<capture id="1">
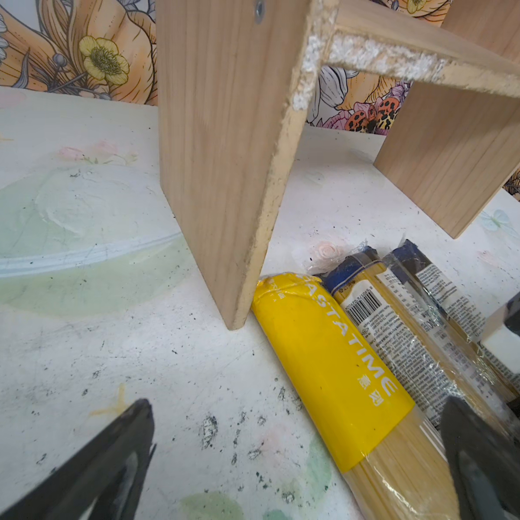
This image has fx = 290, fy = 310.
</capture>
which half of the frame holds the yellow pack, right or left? Right
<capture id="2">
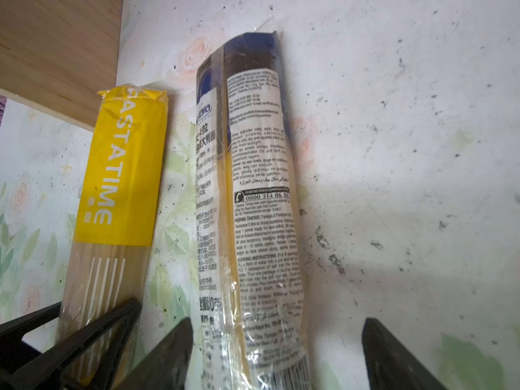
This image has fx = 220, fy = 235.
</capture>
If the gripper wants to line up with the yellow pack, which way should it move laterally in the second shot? Left
